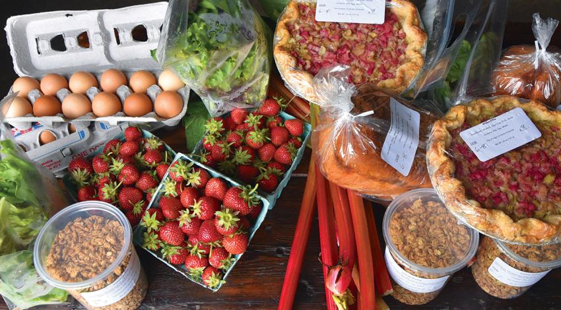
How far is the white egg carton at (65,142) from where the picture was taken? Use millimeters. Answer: Approximately 887 mm.
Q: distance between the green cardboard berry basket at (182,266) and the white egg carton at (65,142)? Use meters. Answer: It's about 0.266 m.
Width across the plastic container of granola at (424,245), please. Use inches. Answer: Something like 4.1 in.
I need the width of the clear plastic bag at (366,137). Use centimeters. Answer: The clear plastic bag at (366,137): about 13.9 cm.
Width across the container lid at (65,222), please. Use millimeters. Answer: It measures about 120 mm.
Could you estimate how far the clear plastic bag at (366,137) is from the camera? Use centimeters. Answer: It's about 77.0 cm away.
